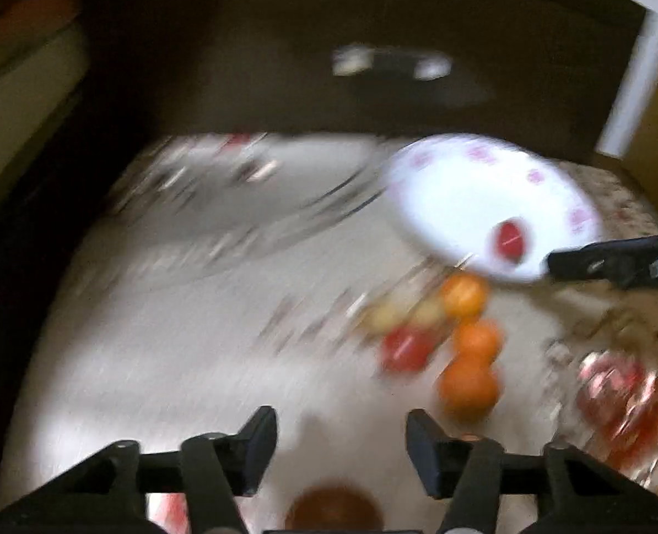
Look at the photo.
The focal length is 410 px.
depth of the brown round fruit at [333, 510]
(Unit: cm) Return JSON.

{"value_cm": 16.9}

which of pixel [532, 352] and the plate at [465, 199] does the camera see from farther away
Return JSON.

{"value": "plate at [465, 199]"}

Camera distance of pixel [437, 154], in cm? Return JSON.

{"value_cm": 36.0}

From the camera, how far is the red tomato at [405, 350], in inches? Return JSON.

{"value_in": 8.6}

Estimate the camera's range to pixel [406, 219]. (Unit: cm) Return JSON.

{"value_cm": 29.6}

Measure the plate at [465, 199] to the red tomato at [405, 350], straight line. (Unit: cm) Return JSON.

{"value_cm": 17.9}

